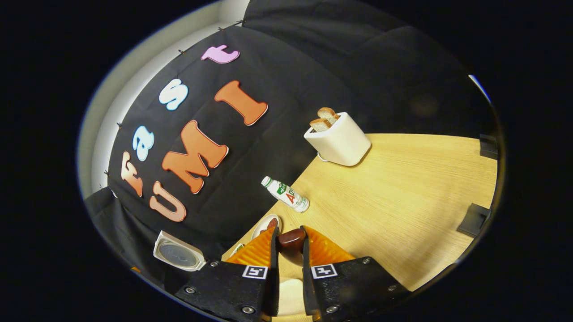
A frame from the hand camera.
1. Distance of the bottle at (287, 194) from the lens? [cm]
roughly 42.9 centimetres
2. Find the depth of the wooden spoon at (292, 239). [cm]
roughly 11.1 centimetres
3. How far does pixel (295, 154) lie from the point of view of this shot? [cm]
roughly 81.4 centimetres
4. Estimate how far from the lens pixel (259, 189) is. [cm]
roughly 80.6 centimetres
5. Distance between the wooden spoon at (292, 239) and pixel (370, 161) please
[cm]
roughly 36.4 centimetres
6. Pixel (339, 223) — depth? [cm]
roughly 31.4 centimetres
